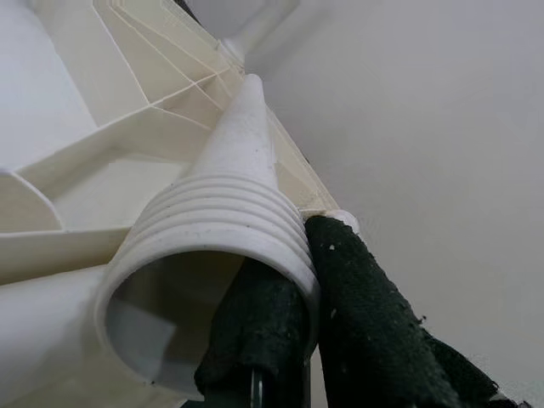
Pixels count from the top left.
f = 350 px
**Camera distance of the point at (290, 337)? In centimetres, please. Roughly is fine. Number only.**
6

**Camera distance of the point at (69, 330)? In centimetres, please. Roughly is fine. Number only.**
7

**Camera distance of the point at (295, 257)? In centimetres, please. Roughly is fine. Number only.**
7

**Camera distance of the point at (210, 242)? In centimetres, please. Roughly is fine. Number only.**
6

